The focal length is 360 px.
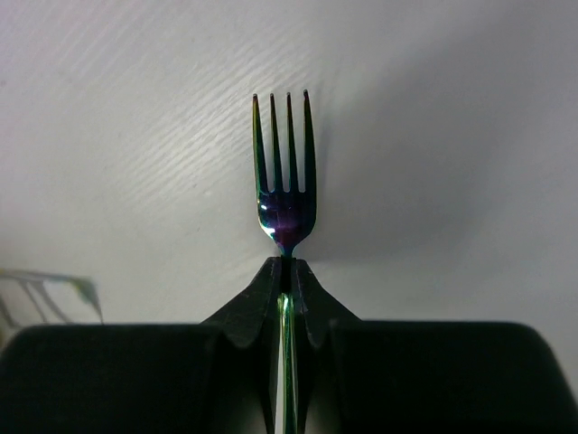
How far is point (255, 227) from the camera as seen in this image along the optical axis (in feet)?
0.495

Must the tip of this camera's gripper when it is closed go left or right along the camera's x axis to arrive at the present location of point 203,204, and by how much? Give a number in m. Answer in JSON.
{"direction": "left", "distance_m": 0.035}

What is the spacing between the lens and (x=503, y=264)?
0.144m

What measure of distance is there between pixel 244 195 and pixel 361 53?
0.068m

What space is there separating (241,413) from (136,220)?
11.6cm

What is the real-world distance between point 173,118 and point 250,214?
1.90 inches

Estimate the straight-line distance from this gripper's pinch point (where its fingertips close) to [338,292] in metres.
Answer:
0.028

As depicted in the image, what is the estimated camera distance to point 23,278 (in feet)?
0.576

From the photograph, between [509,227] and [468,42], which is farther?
[509,227]

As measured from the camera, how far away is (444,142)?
0.129 metres

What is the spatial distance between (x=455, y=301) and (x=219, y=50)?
0.139 meters

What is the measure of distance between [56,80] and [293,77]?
93mm

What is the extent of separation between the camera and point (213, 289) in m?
0.165

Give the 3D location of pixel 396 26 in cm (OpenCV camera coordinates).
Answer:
(3.7, -6.2, 11.7)

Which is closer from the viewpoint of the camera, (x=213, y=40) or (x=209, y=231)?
(x=213, y=40)

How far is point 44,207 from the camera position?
15.9 cm

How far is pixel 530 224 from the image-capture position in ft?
0.449

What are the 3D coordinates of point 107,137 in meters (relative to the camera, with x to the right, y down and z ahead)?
(-0.072, -0.031, 0.143)

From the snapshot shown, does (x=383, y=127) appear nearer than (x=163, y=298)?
Yes

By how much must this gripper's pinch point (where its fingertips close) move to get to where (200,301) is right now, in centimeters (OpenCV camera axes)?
(-4.1, 2.0, 2.0)

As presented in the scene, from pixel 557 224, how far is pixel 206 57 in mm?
147

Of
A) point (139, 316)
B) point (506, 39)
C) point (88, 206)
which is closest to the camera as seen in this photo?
point (506, 39)

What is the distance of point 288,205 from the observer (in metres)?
0.133

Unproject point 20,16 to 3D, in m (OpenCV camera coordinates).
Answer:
(-0.098, -0.073, 0.129)

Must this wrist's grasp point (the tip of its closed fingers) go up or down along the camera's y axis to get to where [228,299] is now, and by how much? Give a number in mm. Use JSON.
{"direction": "down", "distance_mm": 19}

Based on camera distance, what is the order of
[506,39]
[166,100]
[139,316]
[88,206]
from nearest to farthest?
[506,39] → [166,100] → [88,206] → [139,316]

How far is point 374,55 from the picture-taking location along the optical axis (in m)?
0.121
